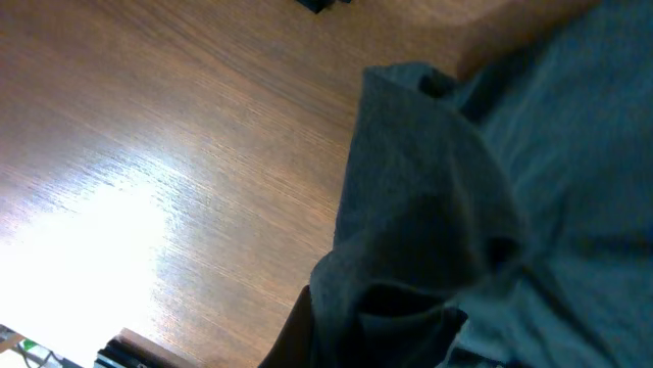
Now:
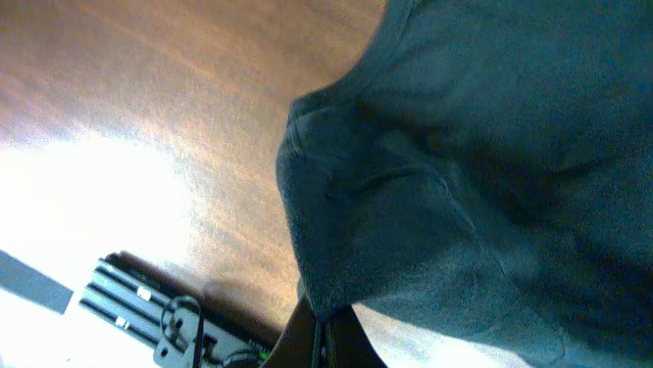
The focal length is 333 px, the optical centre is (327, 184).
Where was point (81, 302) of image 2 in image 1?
out of view
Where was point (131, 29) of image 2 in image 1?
[93, 122]
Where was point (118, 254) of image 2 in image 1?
[118, 340]
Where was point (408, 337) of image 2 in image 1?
out of view
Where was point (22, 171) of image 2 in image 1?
[16, 263]
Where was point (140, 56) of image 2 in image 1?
[107, 153]
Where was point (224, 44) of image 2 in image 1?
[195, 140]
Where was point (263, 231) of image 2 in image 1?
[254, 330]
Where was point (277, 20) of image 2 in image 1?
[250, 113]
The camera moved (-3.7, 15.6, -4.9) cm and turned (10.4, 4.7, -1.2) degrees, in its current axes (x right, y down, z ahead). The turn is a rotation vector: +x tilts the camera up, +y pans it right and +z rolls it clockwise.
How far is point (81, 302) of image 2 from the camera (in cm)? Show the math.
Match in image 1: out of view, so can't triangulate
Depth: about 34.2 cm
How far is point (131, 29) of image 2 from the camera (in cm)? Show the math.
Match in image 1: (93, 122)
Lens distortion: small
Corrected for the turn = (93, 122) rotated by (-10.4, -4.7, 1.2) degrees = (56, 176)
Disparity in y = 176 - 29 = 147 px
Pixels from centre = 176 - 184 = -8 px
Depth = (focal length * move down - pixels from centre * move ahead) / disparity = (333 * 15.6 - (-8) * (-4.9)) / 147 = (5194.8 - 39.2) / 147 = 5155.6 / 147 = 35.1 cm
